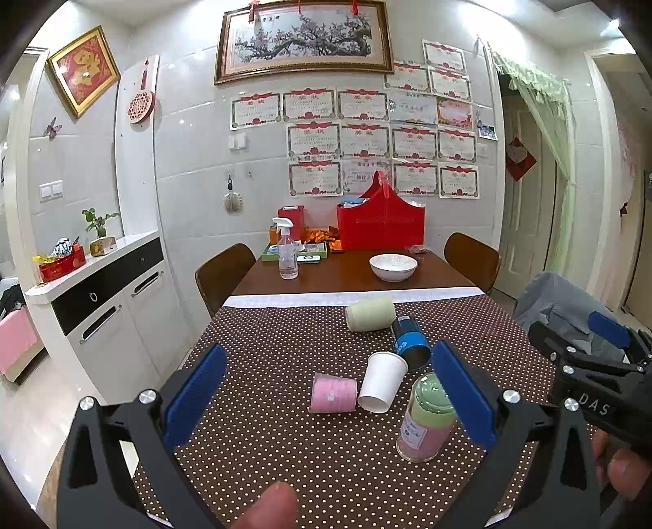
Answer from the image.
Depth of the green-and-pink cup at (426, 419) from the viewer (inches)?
9.0
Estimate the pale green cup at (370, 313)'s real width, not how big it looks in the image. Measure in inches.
2.9
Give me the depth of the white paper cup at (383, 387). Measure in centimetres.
35.9
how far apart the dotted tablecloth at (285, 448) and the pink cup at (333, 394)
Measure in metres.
0.116
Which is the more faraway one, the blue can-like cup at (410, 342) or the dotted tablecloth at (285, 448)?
blue can-like cup
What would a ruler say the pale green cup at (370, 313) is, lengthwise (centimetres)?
11.3
